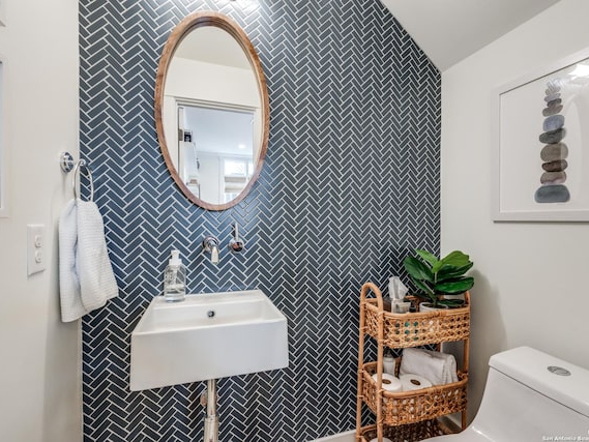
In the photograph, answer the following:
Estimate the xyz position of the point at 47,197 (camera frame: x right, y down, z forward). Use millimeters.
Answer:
(-794, -76, 993)

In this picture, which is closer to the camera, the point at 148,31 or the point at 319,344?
the point at 148,31

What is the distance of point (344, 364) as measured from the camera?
1.57 meters

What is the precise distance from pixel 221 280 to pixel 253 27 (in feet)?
3.89

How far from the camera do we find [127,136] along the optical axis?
1282 mm

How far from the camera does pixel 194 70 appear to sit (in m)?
1.38

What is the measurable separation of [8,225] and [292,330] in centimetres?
113

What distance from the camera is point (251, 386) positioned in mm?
1422

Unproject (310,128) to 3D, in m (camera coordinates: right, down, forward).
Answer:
(0.08, -0.46, 1.51)

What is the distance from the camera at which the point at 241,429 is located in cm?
142

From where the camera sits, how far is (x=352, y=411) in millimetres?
1584

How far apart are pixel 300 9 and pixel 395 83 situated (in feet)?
2.03

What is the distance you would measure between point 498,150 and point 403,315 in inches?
34.6

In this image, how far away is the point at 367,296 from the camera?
162 centimetres

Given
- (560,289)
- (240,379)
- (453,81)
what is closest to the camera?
(560,289)

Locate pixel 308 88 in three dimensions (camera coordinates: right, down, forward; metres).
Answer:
(0.07, -0.66, 1.51)

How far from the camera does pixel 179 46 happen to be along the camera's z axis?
4.43ft

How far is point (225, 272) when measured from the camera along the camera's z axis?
1.40 meters

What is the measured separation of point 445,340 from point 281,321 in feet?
2.67

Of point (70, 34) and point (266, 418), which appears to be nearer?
point (70, 34)

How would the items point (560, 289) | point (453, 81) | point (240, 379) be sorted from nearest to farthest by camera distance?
point (560, 289) → point (240, 379) → point (453, 81)

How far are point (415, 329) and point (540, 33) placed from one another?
1.34 meters
